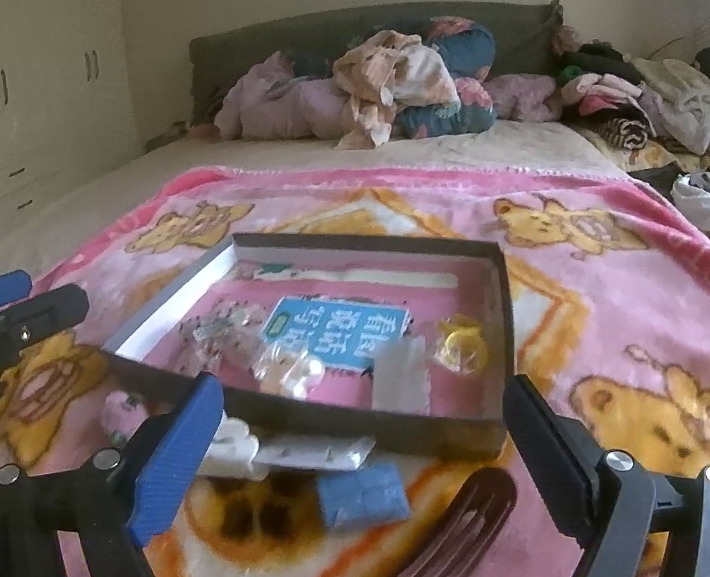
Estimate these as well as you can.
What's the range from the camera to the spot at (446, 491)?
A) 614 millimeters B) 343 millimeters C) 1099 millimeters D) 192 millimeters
D
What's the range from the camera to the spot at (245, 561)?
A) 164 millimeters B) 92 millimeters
A
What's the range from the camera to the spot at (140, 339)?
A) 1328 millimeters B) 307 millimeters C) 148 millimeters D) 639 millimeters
B
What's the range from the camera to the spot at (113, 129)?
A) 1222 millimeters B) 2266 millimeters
B
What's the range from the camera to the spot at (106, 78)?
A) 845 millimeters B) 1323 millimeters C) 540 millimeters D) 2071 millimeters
D
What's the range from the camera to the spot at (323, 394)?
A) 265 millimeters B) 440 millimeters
A
